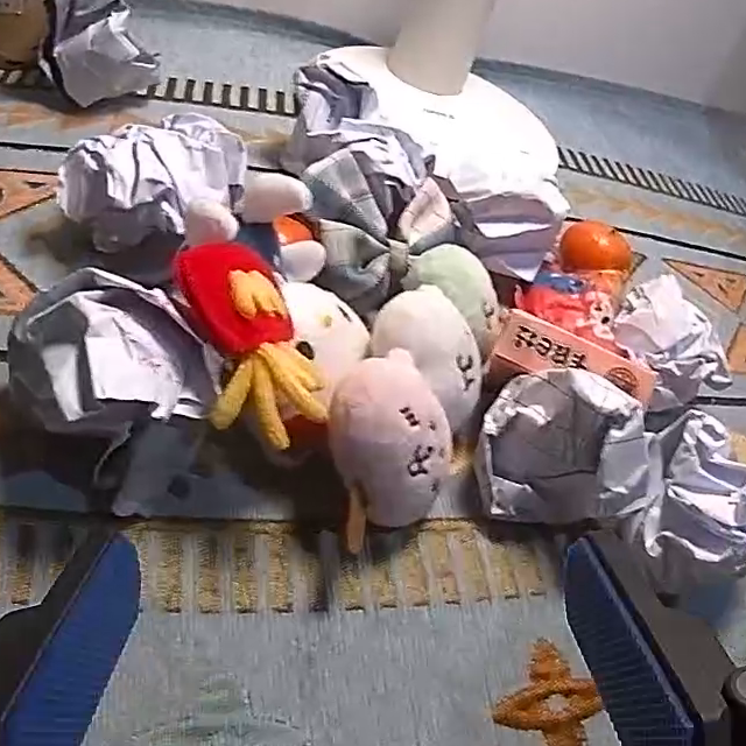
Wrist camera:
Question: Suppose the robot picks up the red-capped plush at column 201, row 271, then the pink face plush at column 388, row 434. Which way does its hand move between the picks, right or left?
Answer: Right

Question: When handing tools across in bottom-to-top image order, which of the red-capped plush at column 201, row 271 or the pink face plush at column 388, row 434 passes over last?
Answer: The red-capped plush

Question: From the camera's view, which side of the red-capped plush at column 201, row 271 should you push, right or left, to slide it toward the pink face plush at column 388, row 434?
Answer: Left

